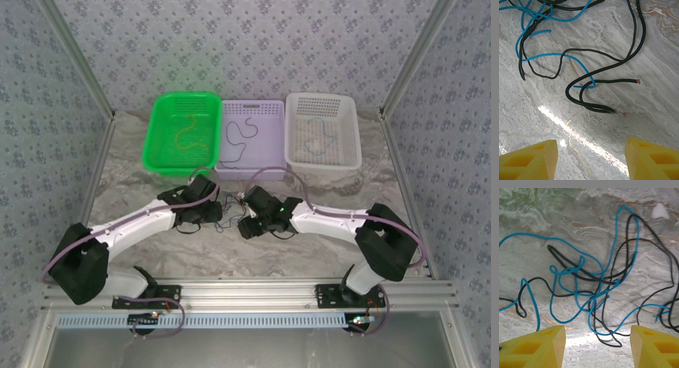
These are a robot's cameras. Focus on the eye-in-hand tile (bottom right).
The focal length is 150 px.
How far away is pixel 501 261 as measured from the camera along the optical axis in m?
0.141

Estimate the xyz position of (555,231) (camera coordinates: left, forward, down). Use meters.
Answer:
(0.033, 0.147, -0.046)

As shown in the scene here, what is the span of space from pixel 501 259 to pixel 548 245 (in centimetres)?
4.5

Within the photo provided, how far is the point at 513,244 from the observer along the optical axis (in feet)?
0.464

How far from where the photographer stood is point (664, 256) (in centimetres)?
16.7

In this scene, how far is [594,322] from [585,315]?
0.041ft

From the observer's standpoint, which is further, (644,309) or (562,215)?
(644,309)

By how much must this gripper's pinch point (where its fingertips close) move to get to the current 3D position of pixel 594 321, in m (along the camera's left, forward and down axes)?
(-0.001, 0.060, 0.010)

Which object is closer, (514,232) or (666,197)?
(514,232)

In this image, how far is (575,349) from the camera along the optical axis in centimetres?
15.7

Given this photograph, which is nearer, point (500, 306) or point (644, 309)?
point (500, 306)

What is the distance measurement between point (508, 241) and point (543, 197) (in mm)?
53

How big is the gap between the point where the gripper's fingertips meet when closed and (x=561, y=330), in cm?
2.3

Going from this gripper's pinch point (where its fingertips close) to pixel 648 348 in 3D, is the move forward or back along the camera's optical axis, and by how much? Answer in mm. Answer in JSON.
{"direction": "back", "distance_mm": 31}

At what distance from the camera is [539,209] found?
0.469ft

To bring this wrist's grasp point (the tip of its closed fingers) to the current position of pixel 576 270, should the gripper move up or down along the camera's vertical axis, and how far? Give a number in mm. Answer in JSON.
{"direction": "up", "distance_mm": 43}

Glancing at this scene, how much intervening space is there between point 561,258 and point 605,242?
0.049 m

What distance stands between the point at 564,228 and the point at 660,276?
0.390 ft

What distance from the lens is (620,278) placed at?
0.160 m

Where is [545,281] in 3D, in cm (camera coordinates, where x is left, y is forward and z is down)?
(4.2, 14.6, 0.3)

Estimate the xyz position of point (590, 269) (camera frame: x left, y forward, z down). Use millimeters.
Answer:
(-2, 154, -9)

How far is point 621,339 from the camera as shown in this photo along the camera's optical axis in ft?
0.539

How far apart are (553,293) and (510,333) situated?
0.057 metres

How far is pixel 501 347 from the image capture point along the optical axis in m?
0.066

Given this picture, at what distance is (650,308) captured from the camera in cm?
16.8
